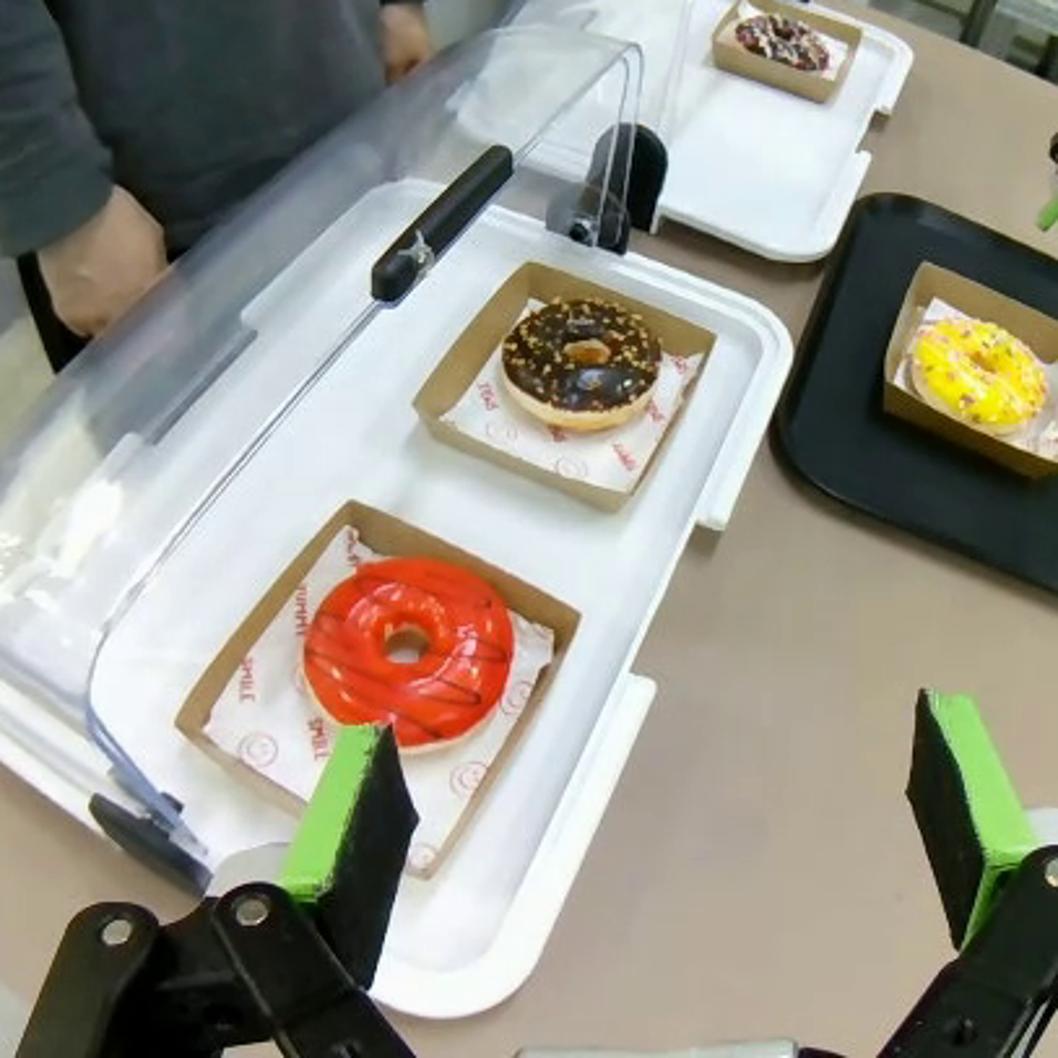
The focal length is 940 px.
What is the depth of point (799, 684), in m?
0.46
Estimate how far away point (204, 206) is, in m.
0.59
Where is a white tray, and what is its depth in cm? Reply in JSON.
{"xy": [469, 926], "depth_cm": 35.9}
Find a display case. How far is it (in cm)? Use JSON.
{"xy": [94, 565], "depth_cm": 27.5}
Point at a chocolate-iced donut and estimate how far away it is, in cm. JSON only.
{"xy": [580, 357], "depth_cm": 55.0}
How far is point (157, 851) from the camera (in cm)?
32.7
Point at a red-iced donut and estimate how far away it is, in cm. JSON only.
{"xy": [435, 695], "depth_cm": 39.9}
